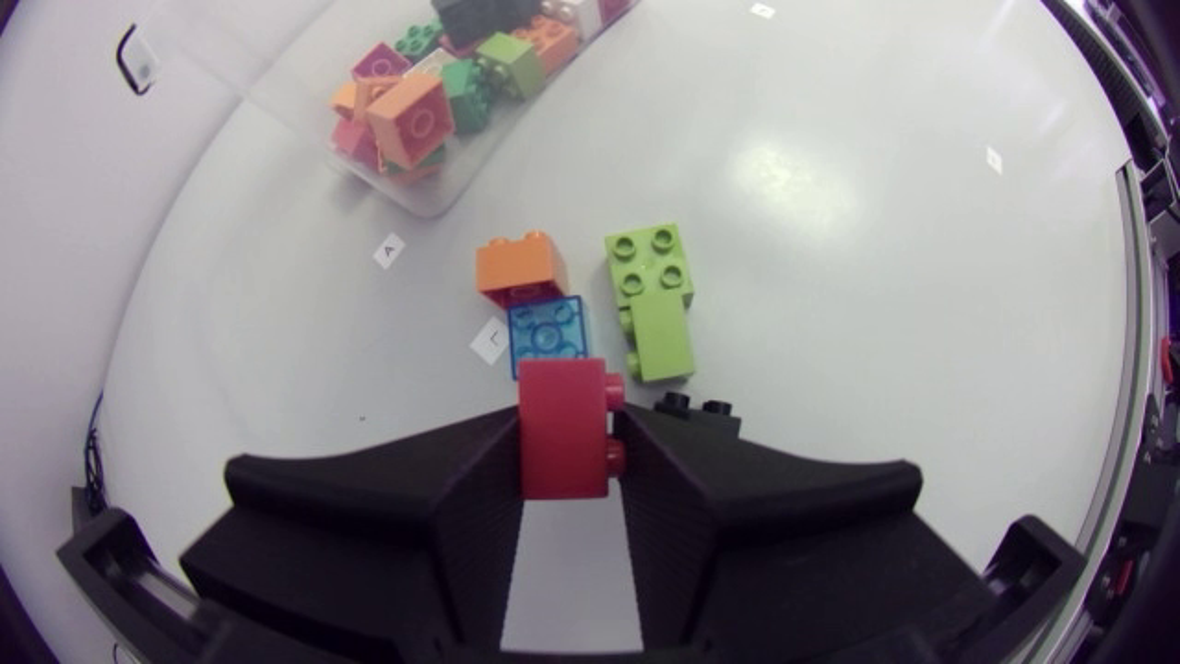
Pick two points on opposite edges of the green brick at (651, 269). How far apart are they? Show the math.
Physical span ≈ 3.1 cm
Edges: (611, 277), (687, 263)
Apparent span = √((687 - 611)² + (277 - 263)²) = 77 px
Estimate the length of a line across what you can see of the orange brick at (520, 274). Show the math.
Physical span ≈ 2.6 cm
Edges: (514, 242), (526, 301)
Apparent span = √((526 - 514)² + (301 - 242)²) = 60 px
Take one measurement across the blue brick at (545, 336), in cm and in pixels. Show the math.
Physical span ≈ 2.9 cm
Edges: (511, 342), (582, 331)
Apparent span = √((582 - 511)² + (342 - 331)²) = 72 px
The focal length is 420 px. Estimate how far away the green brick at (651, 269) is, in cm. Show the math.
Depth = focal length × physical span / apparent span = 420 × 3.1 / 77 = 16.9 cm
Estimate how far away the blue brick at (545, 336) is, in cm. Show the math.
Depth = focal length × physical span / apparent span = 420 × 2.9 / 72 = 16.9 cm
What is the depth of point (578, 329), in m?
0.165
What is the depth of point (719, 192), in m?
0.188
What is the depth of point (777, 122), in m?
0.193
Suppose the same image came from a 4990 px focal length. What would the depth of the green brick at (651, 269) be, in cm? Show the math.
Depth = focal length × physical span / apparent span = 4990 × 3.1 / 77 = 200.9 cm
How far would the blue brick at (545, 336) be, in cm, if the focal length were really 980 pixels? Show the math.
Depth = focal length × physical span / apparent span = 980 × 2.9 / 72 = 39.5 cm
